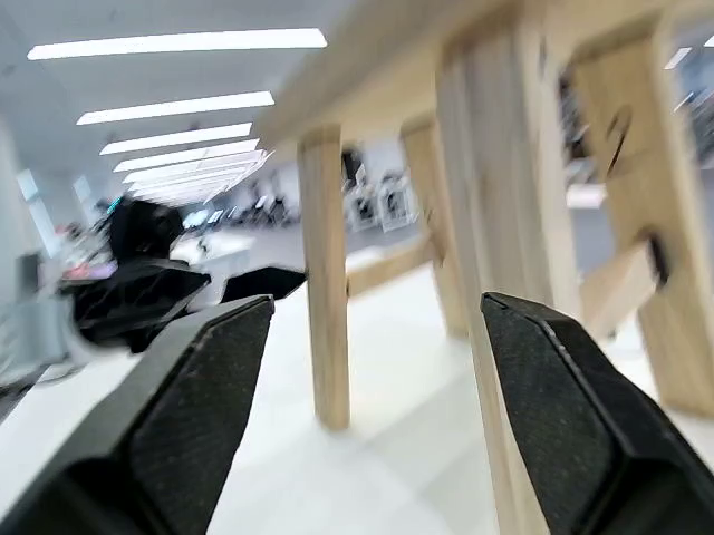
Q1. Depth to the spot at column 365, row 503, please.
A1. 215 mm.

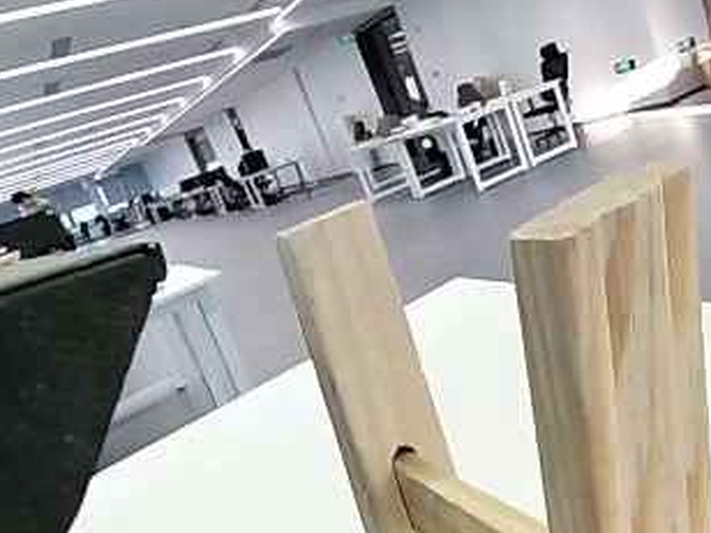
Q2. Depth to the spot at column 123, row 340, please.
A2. 96 mm.

